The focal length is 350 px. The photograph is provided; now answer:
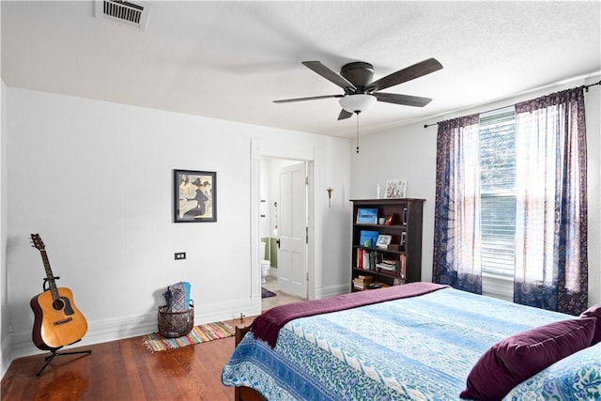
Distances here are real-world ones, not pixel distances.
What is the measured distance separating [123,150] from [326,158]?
2765 mm

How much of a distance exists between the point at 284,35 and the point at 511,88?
7.45ft

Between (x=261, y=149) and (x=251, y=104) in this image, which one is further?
(x=261, y=149)

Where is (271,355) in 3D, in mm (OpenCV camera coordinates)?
(-178, 963, 2170)

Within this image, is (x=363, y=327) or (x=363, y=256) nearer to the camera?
(x=363, y=327)

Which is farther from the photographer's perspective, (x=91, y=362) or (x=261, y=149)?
(x=261, y=149)

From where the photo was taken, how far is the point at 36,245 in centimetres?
315

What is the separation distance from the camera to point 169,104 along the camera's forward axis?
376 centimetres

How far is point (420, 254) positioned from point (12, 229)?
14.2 ft

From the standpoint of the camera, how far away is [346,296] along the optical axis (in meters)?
2.78

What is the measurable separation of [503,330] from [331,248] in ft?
11.0

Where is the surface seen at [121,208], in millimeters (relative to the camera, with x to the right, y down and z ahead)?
(-1927, 81, 3762)

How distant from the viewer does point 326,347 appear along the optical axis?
1.87 m

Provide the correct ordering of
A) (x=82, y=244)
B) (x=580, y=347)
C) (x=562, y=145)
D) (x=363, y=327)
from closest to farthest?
(x=580, y=347) → (x=363, y=327) → (x=562, y=145) → (x=82, y=244)

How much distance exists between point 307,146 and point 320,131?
0.28 metres

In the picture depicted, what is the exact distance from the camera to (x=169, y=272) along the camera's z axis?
4031 millimetres

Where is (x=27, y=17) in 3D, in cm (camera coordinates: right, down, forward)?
(-159, -107, 203)

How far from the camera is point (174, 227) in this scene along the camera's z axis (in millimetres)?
4059

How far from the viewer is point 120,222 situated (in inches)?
148

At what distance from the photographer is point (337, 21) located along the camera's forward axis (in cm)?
207

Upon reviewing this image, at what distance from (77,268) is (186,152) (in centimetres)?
166

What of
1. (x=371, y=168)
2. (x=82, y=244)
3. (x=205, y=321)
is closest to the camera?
(x=82, y=244)

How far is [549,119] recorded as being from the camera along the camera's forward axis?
3.11 m
